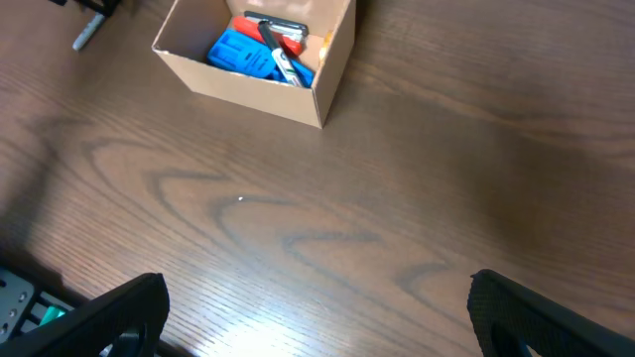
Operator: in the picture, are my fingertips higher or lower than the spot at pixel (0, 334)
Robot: higher
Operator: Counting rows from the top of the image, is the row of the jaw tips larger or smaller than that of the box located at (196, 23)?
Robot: larger
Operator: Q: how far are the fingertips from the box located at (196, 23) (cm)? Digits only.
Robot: 41.5
